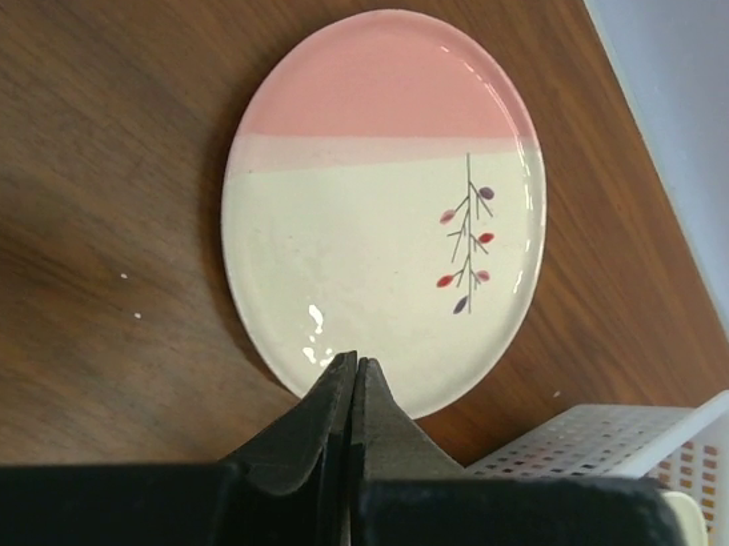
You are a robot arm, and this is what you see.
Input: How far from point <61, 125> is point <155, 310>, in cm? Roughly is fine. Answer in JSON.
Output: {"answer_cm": 8}
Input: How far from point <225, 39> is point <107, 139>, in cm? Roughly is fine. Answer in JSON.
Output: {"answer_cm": 6}
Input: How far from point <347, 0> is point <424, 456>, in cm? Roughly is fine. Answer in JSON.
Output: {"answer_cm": 23}
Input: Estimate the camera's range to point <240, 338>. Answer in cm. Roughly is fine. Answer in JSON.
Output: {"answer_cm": 24}
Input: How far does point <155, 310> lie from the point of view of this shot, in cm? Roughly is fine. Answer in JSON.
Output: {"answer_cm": 22}
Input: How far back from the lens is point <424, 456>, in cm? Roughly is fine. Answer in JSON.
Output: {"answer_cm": 8}
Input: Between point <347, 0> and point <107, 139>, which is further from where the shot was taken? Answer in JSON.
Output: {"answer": "point <347, 0>"}
